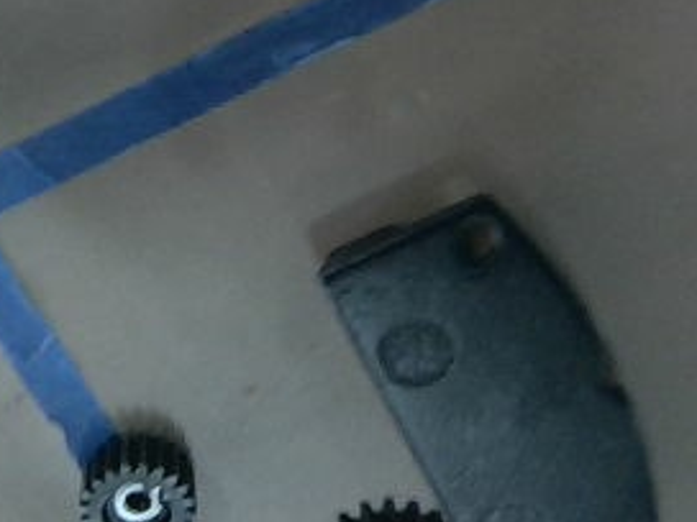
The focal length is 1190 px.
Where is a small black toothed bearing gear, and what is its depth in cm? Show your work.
Pixel: (139, 497)
Edge pixels: (83, 493), (196, 493)
Span in the image = 196 - 83 = 113 px
Real span ≈ 2.1 cm
Distance from the camera = focal length × real span / span in the image = 1190 × 2.1 / 113 = 22.1 cm
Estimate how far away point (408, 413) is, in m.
0.219
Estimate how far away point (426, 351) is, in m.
0.216
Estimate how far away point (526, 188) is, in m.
0.217
